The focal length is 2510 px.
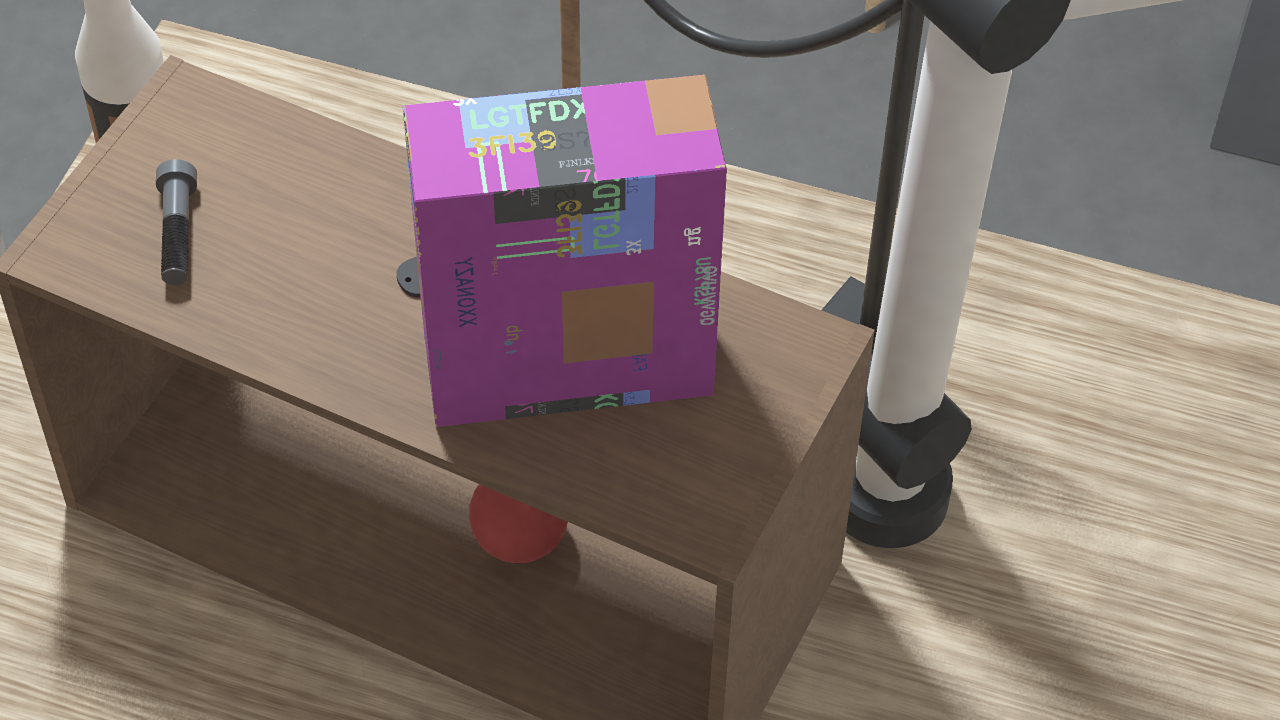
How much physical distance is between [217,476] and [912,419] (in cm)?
47.7

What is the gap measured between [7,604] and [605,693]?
402mm

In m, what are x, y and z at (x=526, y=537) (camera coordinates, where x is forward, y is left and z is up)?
(1.632, 0.074, -0.115)

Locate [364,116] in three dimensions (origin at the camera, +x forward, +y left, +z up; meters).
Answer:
(1.924, 0.211, 0.187)

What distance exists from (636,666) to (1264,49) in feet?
5.300

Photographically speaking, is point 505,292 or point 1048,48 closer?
point 505,292

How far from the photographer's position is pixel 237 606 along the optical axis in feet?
5.456

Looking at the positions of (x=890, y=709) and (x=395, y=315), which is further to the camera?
(x=890, y=709)

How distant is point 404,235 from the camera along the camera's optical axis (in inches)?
59.88

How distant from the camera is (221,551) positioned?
167.7cm

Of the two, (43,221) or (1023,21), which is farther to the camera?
(43,221)

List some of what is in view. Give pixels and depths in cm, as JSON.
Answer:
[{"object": "box", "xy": [568, 247], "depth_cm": 132.4}]

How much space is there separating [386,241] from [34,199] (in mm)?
1630

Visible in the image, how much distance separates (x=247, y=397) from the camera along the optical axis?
1.753 m

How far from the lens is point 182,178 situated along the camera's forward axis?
1522 millimetres

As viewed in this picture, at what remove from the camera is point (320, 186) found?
5.064ft

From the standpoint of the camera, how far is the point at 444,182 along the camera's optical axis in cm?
128.4

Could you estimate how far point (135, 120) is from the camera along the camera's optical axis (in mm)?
1574
